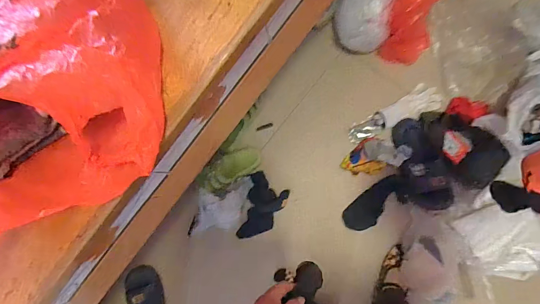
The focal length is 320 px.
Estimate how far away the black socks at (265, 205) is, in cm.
105.8
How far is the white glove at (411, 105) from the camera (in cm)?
103.0
